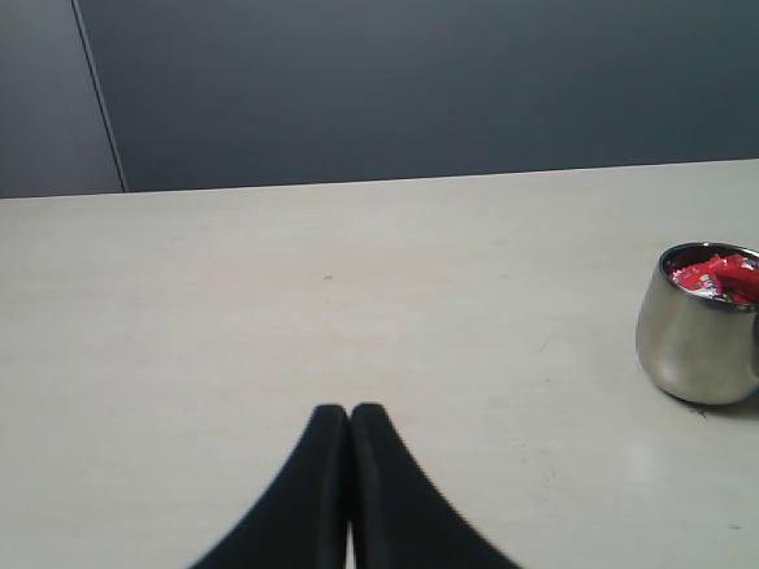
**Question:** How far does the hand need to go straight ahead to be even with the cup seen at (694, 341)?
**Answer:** Approximately 23.5 cm.

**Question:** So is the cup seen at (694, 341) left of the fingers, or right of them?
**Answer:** Right.

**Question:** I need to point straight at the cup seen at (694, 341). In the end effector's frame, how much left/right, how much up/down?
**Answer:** 20.2 cm right / 9.0 cm down.

